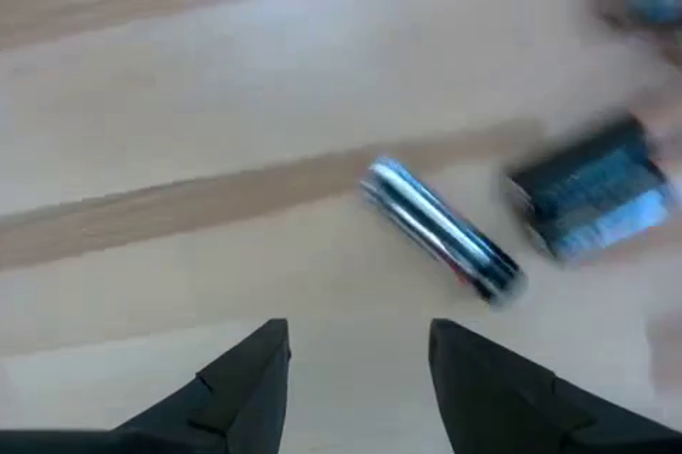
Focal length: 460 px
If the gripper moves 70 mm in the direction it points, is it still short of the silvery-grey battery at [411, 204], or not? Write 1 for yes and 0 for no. 0
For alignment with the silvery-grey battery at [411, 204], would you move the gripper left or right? right
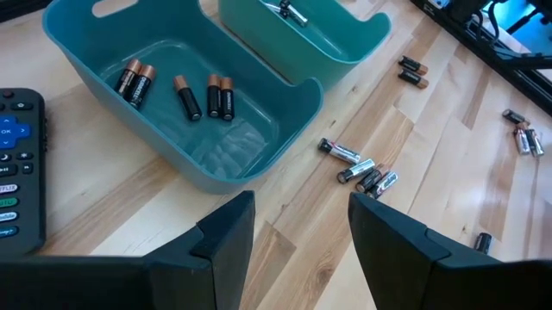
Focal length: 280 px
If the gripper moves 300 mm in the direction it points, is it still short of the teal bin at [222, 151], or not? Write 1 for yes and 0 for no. 0
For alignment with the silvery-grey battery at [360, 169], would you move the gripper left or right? right
